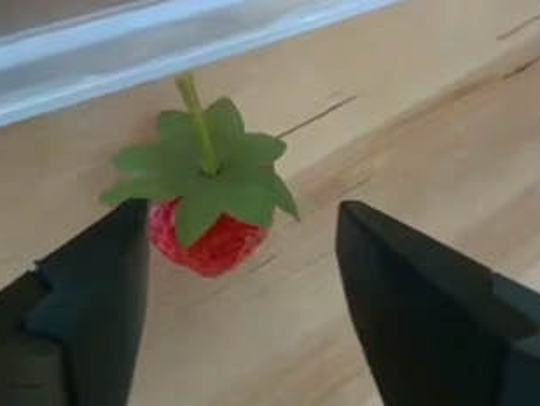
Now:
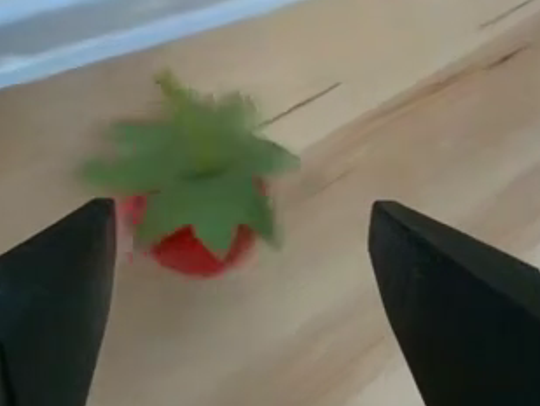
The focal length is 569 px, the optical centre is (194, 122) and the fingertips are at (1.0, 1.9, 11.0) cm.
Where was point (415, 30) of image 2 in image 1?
[434, 43]
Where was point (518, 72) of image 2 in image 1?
[534, 81]
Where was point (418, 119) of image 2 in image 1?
[437, 127]
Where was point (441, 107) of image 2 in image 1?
[461, 115]
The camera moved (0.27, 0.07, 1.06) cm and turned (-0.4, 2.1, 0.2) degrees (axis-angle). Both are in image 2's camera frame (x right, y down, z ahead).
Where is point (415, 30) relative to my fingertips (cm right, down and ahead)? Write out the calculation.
In image 1: (434, 43)
Lens distortion: small
Without the rotation = (434, 43) rotated by (0.4, -2.1, -0.2) degrees = (410, 39)
Disparity in y = 39 - 30 = 9 px, too small to triangulate
Depth by eye ≈ 15.9 cm
Right of the camera = (x - centre x) · depth / focal length = (415 - 194) · 15.9 / 569 = 6.2 cm
Down from the camera = (y - centre y) · depth / focal length = (30 - 122) · 15.9 / 569 = -2.6 cm
From the fingertips = (right, down, depth) - fingertips = (6.2, -2.6, 15.9) - (1.0, 1.9, 11.0) = (5.2, -4.5, 4.9) cm
Between the fingers? no
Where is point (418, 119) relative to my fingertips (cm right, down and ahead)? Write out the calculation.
In image 1: (437, 127)
Lens distortion: small
Without the rotation = (437, 127) rotated by (0.4, -2.1, -0.2) degrees = (413, 122)
Disparity in x = 413 - 418 = -5 px, too small to triangulate
Depth by eye ≈ 16.4 cm
Right of the camera = (x - centre x) · depth / focal length = (418 - 194) · 16.4 / 569 = 6.5 cm
Down from the camera = (y - centre y) · depth / focal length = (119 - 122) · 16.4 / 569 = -0.1 cm
From the fingertips = (right, down, depth) - fingertips = (6.5, -0.1, 16.4) - (1.0, 1.9, 11.0) = (5.5, -2.0, 5.4) cm
Between the fingers? no
